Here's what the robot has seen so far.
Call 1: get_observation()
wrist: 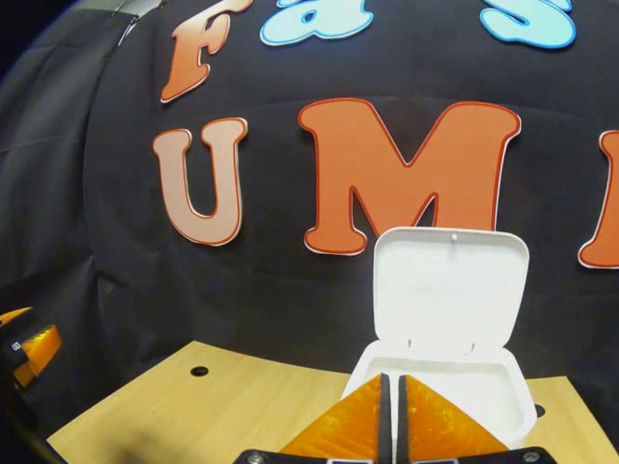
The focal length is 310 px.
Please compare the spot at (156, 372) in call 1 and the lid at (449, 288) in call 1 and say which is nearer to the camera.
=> lid at (449, 288) in call 1
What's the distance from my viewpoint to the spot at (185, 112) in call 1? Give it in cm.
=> 57.2
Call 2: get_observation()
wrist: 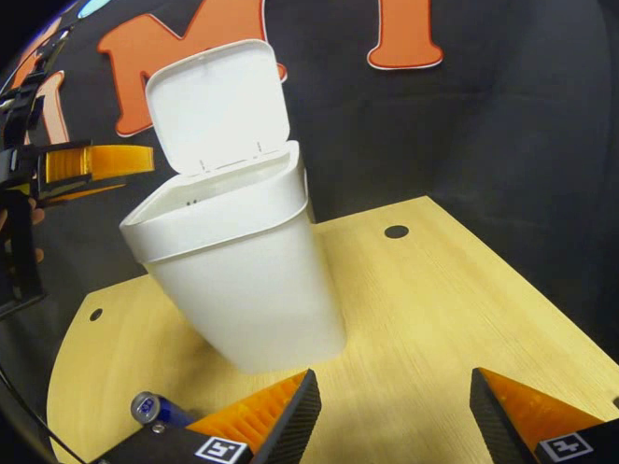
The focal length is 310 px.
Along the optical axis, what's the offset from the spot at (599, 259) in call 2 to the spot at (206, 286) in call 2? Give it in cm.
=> -16.8
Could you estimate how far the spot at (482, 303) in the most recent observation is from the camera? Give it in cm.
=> 37.2
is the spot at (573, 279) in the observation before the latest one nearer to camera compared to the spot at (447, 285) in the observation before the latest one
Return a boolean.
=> False
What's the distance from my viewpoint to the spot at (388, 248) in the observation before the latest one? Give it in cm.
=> 33.7
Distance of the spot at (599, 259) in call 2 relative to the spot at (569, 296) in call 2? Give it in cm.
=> 17.1
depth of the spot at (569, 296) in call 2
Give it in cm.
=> 56.5
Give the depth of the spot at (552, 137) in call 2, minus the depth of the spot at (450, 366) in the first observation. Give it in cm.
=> 13.0
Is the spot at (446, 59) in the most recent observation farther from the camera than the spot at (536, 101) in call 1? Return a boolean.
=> True
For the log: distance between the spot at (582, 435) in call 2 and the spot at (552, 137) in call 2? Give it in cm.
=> 66.6
